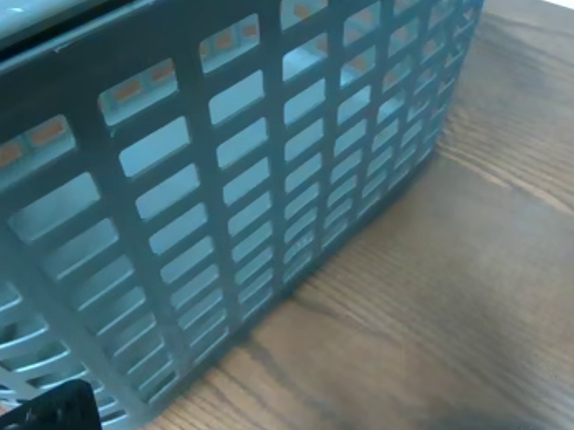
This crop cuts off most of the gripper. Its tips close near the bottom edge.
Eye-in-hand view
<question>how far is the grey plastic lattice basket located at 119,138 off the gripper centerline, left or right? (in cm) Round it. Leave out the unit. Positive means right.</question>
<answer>-7</answer>
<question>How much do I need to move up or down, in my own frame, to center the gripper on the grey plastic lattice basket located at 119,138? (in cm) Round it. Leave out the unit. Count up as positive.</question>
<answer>+2</answer>
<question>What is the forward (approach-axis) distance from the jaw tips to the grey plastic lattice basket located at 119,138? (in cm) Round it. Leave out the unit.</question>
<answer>9</answer>
